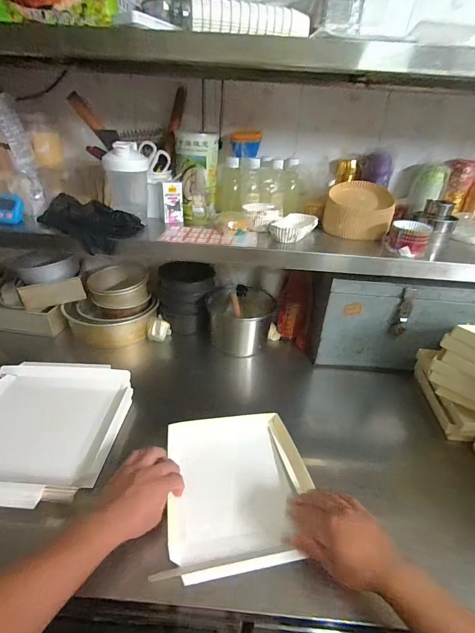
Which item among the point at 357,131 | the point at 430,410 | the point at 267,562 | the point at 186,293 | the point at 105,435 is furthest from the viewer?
the point at 186,293

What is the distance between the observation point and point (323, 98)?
2.760 ft

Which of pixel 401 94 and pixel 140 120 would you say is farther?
pixel 140 120

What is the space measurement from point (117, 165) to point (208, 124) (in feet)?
0.87

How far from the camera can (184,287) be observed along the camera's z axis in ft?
3.29

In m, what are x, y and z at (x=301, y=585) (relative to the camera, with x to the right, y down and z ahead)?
(0.094, 0.400, 0.477)

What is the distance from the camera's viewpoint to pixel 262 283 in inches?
39.42

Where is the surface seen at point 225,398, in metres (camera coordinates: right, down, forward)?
(-0.035, 0.248, 1.001)

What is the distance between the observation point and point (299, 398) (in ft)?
3.37

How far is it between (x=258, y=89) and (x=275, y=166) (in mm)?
180

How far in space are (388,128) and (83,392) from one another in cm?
93.4

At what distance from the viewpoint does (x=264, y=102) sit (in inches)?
33.44

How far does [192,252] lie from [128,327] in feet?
0.89

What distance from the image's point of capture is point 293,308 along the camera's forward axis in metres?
0.96

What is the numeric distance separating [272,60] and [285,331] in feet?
2.09

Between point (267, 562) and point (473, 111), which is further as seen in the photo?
point (473, 111)

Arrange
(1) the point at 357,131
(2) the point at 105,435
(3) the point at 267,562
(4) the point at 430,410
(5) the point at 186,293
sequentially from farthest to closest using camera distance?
(5) the point at 186,293, (1) the point at 357,131, (4) the point at 430,410, (2) the point at 105,435, (3) the point at 267,562

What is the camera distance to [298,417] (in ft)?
3.35

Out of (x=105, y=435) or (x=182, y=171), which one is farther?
(x=182, y=171)

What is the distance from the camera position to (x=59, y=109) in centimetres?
85.0

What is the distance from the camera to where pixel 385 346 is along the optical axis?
854 mm

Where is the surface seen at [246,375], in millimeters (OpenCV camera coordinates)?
(26, 173, 963)

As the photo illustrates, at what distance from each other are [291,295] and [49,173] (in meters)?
0.65
